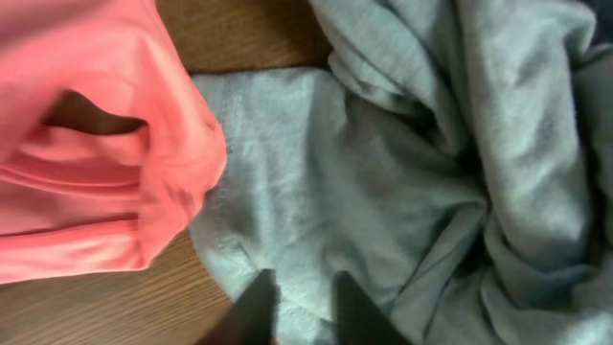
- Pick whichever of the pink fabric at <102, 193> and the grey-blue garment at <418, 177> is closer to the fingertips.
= grey-blue garment
